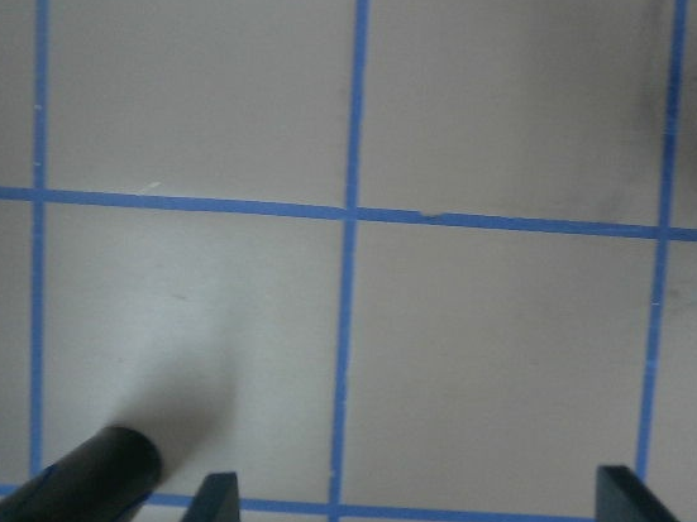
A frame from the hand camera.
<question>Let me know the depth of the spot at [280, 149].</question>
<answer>45.2 cm.</answer>
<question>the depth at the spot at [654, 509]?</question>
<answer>11.8 cm.</answer>
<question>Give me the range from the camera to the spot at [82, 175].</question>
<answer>45.8 cm.</answer>
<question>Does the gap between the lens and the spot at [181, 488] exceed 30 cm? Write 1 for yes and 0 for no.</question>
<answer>1</answer>
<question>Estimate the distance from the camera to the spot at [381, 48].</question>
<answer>44.3 cm.</answer>
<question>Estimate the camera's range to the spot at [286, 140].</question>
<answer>45.1 cm.</answer>
